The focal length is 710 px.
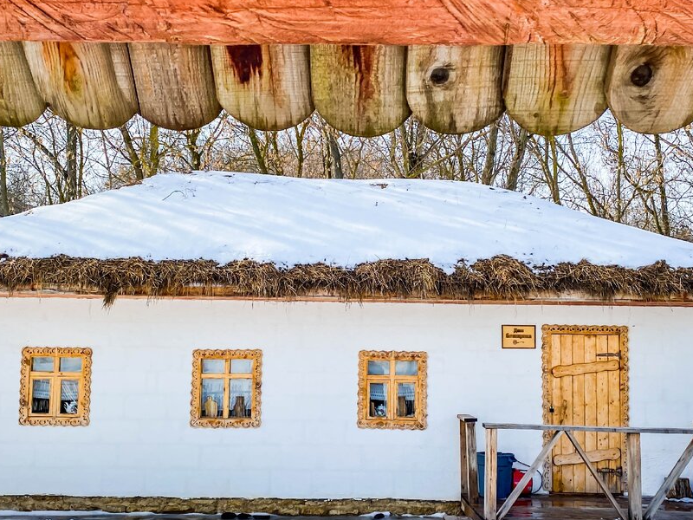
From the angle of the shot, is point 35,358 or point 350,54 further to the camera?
point 35,358

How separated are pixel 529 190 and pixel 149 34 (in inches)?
822

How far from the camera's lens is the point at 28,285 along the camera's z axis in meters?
8.30

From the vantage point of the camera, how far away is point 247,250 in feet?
29.3

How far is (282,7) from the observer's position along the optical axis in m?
1.60

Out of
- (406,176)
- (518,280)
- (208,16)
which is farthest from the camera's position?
(406,176)

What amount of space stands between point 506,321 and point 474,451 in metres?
1.76

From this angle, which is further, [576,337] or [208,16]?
[576,337]

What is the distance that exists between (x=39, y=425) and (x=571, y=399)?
671 cm

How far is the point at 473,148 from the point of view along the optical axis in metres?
21.3

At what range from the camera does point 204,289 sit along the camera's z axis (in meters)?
8.31

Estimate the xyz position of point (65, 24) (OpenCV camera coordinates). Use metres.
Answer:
(-0.64, -0.53, 1.64)

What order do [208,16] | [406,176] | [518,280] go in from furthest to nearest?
1. [406,176]
2. [518,280]
3. [208,16]

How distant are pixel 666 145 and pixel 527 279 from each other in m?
12.2

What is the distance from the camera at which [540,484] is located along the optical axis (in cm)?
888

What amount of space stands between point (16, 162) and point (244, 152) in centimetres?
656

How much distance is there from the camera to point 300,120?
1.85 metres

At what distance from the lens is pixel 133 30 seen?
1638 mm

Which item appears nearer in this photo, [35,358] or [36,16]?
[36,16]

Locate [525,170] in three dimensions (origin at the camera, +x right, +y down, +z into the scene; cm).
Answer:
(533, -264, 2154)

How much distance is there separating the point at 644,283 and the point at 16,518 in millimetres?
7992

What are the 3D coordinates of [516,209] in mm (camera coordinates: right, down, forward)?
(2639, -772, 11158)

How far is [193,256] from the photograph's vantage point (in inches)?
347
